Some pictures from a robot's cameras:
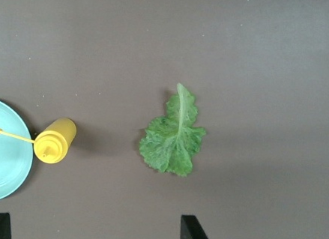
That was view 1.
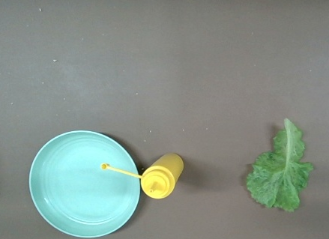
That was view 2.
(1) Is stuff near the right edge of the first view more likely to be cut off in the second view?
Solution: yes
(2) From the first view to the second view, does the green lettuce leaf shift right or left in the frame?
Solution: right
